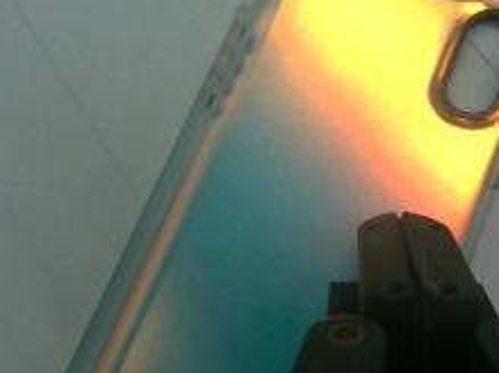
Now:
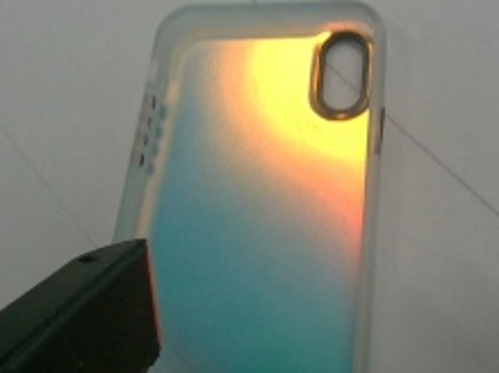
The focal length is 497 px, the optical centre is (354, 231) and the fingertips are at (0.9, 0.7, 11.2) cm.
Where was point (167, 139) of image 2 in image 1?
[245, 79]
